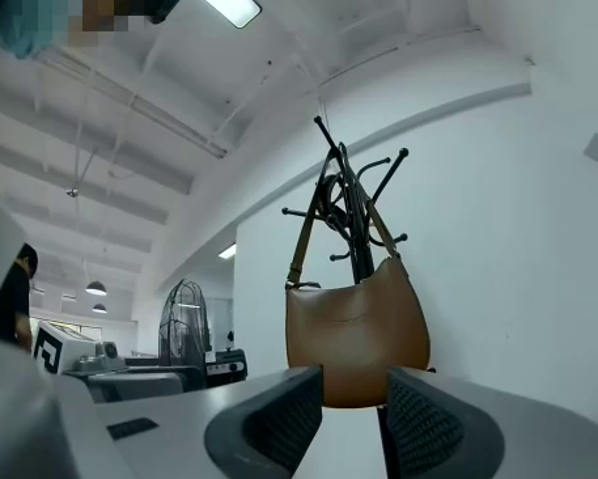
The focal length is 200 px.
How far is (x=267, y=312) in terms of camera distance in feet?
3.938

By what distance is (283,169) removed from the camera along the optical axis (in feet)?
4.935

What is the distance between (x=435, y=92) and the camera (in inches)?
33.58

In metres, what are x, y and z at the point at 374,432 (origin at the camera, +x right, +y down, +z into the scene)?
(0.262, 0.783, 0.535)

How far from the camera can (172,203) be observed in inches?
140.97

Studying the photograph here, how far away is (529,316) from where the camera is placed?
34.6 centimetres

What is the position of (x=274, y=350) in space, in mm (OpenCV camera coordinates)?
(-171, 640, 1075)

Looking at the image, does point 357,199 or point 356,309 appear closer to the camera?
point 356,309

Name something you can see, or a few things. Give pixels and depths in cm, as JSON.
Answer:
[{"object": "bag", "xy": [356, 325], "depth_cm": 30.0}]

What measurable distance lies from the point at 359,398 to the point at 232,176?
2289mm

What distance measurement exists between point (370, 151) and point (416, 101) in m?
0.417

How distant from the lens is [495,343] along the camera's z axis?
1.314 ft

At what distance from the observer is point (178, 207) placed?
11.850ft

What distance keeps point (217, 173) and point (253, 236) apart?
1471mm

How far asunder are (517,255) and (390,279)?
0.626m

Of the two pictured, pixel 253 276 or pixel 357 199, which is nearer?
pixel 357 199

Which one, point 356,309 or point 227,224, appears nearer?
point 356,309

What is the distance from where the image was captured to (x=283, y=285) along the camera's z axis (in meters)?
1.176
